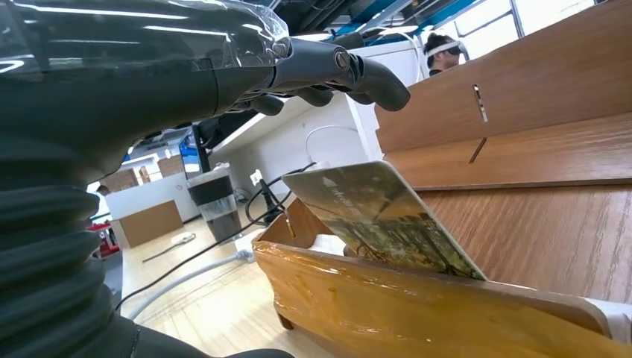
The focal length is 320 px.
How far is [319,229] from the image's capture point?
0.810ft

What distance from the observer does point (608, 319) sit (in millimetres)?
63
